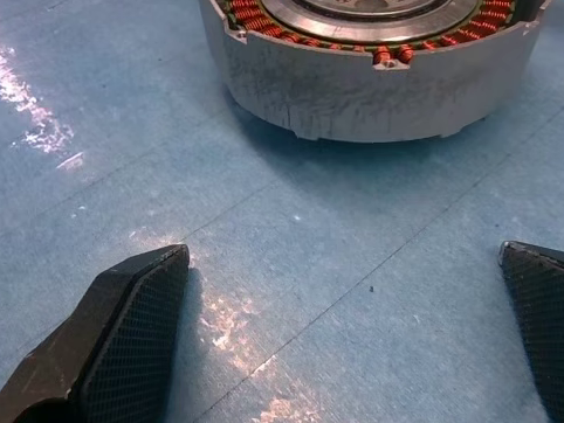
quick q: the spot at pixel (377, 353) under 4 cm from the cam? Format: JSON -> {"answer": false}
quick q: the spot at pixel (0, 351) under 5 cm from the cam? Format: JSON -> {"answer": false}
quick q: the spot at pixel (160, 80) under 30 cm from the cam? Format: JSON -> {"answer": true}
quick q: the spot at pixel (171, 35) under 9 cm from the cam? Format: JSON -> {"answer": false}
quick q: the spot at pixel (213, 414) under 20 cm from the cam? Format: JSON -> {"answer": true}
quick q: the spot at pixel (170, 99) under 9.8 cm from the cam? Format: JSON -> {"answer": false}
